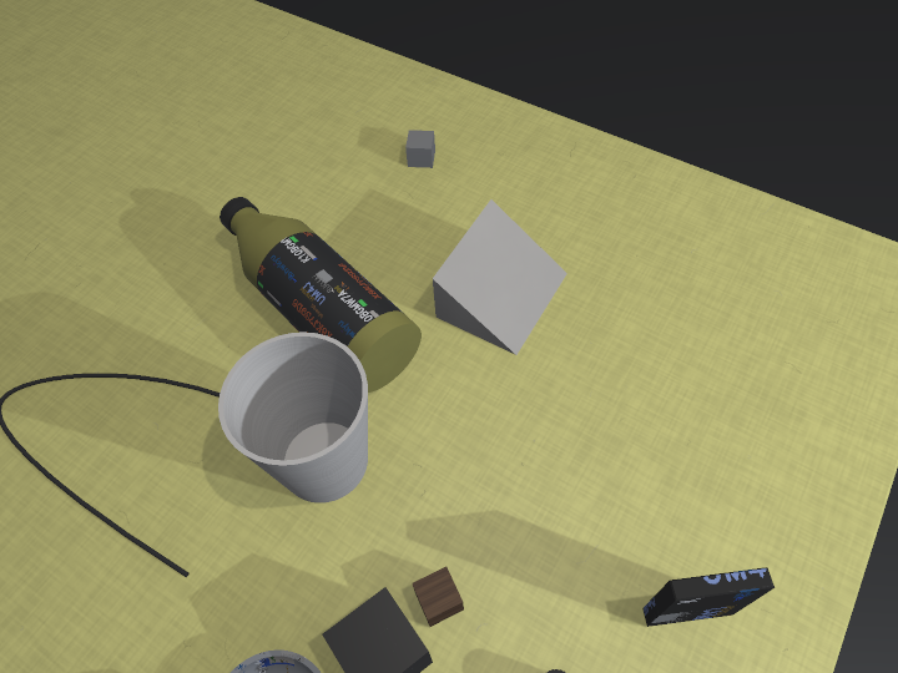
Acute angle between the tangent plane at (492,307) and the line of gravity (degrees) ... 55
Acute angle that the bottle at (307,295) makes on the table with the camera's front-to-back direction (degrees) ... 40
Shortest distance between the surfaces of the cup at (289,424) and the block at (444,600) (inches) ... 3.1
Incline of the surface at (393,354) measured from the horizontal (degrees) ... 90
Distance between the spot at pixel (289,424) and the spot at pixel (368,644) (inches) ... 6.5
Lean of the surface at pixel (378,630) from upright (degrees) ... 90
